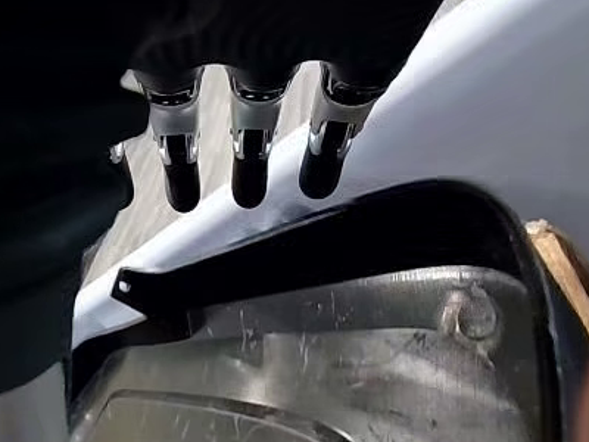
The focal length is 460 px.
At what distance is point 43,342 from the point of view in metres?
0.056

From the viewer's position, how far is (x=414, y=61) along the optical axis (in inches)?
4.70

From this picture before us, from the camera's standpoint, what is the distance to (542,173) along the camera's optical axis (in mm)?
137

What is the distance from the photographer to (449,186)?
92 mm

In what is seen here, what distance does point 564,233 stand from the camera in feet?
0.455

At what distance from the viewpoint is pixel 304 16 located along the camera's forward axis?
7.5cm

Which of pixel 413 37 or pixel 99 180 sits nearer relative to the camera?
pixel 99 180

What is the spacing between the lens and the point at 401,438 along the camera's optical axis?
0.093 metres

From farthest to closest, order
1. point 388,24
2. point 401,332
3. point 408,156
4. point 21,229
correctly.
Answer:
point 408,156
point 401,332
point 388,24
point 21,229

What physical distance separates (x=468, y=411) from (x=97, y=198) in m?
0.075

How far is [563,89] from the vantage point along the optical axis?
4.80 inches

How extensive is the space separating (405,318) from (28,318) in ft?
0.257

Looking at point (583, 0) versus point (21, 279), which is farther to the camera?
point (583, 0)

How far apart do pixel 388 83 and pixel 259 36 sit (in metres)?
0.039

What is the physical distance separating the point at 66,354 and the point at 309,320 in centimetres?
7.3

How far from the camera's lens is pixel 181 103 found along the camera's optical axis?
5.37 inches

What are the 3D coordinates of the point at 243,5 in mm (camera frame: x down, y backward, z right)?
(-30, -69, -8)

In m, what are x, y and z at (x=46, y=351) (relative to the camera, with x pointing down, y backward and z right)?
(0.017, -0.057, -0.033)

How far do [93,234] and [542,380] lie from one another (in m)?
0.071

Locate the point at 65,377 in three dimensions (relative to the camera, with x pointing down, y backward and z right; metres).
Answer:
(0.023, -0.064, -0.034)

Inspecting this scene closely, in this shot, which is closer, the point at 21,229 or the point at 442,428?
the point at 21,229

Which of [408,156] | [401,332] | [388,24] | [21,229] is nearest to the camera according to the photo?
[21,229]

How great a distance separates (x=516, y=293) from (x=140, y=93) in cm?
7.6
